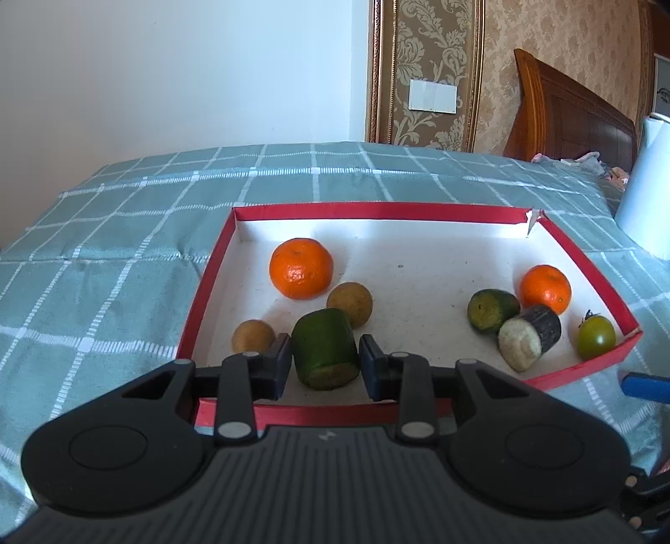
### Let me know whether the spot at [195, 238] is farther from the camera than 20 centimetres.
yes

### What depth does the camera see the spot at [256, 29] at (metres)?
about 0.605 metres

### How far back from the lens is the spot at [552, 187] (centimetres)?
about 47.9 centimetres

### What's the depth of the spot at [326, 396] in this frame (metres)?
about 0.157 metres

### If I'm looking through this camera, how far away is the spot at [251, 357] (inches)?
about 3.9 inches

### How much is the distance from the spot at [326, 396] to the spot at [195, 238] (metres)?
about 0.209 metres

